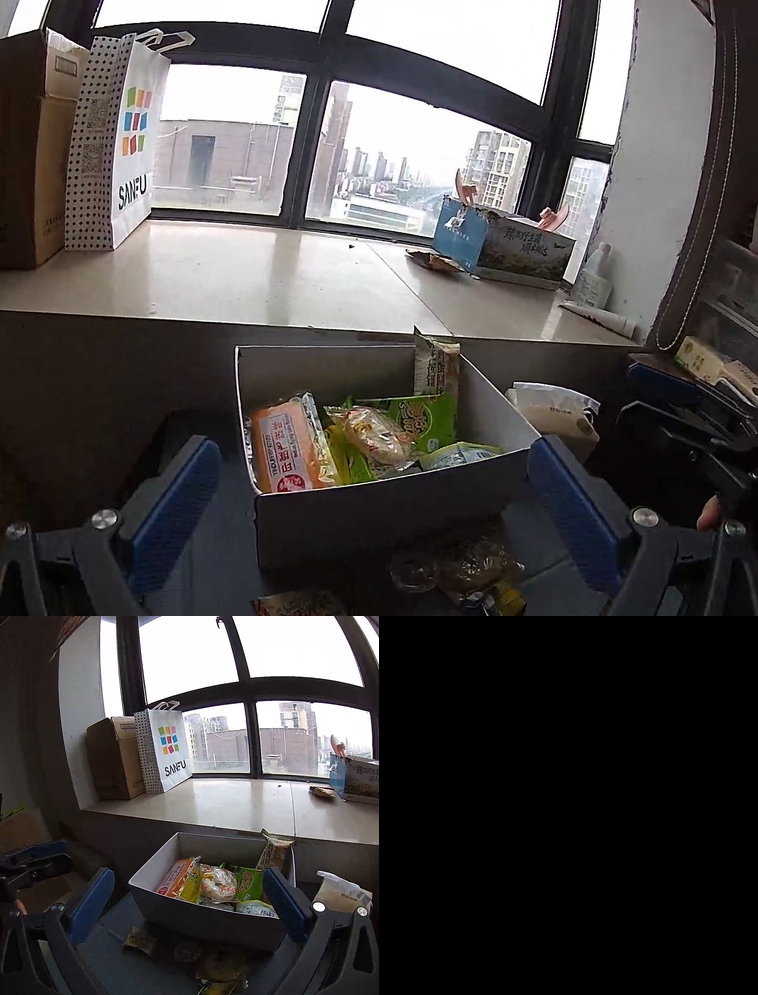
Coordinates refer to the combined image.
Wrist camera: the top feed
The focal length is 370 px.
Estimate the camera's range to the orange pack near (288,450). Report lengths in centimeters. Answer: Its depth is about 32.7 cm.
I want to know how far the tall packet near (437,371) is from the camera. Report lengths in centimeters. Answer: 44.1 cm from the camera.
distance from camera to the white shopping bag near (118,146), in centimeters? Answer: The camera is 49.8 cm from the white shopping bag near (118,146).
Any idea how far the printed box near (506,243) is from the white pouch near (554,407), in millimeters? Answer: I get 478 mm.
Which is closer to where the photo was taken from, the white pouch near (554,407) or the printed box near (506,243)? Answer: Going with the white pouch.
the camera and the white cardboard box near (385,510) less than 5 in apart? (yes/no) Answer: No
